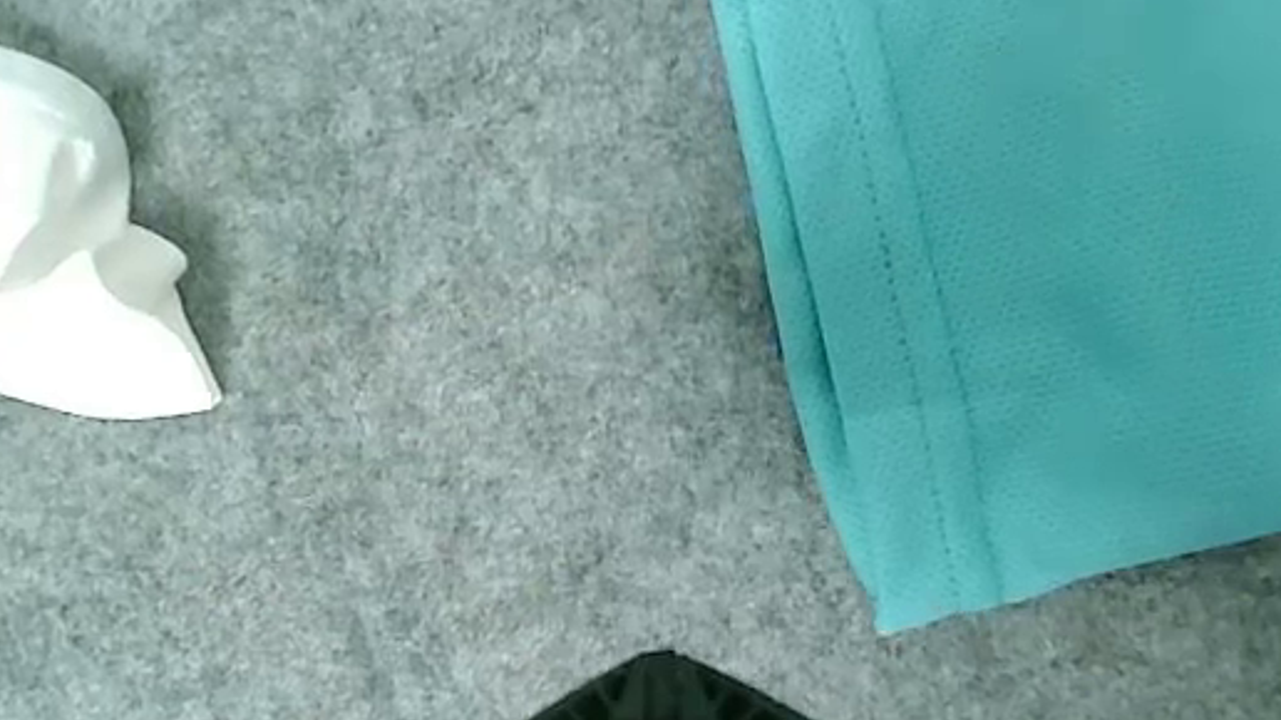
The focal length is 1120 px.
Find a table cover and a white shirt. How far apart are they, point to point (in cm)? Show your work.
Table cover: pixel (448, 520), depth ≈ 19.0 cm
White shirt: pixel (50, 244), depth ≈ 16.5 cm
Offset in the image plane ≈ 6.6 cm
Depth offset = 19.0 - 16.5 = 2.5 cm
Total distance = sqrt(offset in the image plane^2 + depth offset^2) = sqrt(6.6^2 + 2.5^2) = 7.1 cm
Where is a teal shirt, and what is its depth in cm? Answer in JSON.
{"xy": [1148, 222], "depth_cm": 16.8}
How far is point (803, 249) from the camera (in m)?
0.174
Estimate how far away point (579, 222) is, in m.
0.180
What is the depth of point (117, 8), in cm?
18.2
